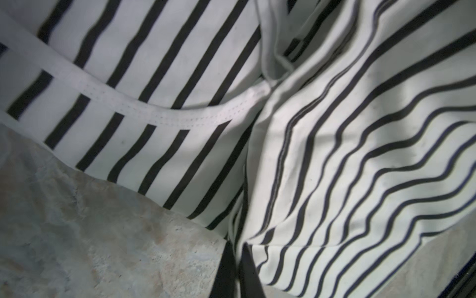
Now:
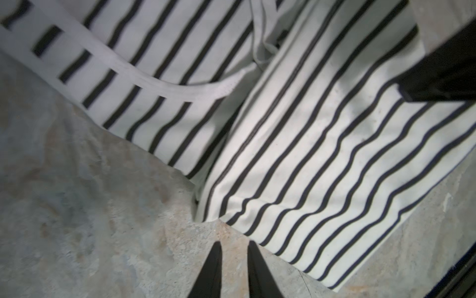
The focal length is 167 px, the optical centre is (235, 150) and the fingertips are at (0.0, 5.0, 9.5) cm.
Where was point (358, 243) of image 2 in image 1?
[378, 270]
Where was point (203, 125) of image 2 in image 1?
[206, 157]
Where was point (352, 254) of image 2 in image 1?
[371, 281]
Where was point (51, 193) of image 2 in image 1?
[11, 245]
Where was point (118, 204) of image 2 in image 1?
[102, 251]
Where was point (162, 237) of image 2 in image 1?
[157, 281]
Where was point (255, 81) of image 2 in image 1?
[265, 101]
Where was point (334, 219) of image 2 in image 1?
[352, 245]
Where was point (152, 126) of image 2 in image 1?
[141, 163]
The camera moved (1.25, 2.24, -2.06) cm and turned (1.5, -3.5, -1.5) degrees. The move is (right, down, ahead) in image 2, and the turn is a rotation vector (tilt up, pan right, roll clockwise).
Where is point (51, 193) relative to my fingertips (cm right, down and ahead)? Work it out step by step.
In image 1: (11, 245)
Lens distortion: small
Corrected for the turn = (11, 245) rotated by (-1.5, 3.5, 1.5) degrees = (32, 238)
Disparity in y = 238 - 193 = 45 px
Pixels from centre = 238 - 150 = 88 px
Depth = (focal length * move down - pixels from centre * move ahead) / disparity = (167 * 2.24 - 88 * (-2.06)) / 45 = (374.08 - (-181.28)) / 45 = 555.36 / 45 = 12.3 cm
Right of the camera ≈ -13.6 cm
Down from the camera ≈ 2.9 cm
Offset = (right, down, depth) - fingertips = (-13.6, 2.9, 12.3) - (0.0, 5.0, 9.5) = (-13.6, -2.1, 2.8) cm
Is that point where the fingertips would close? no
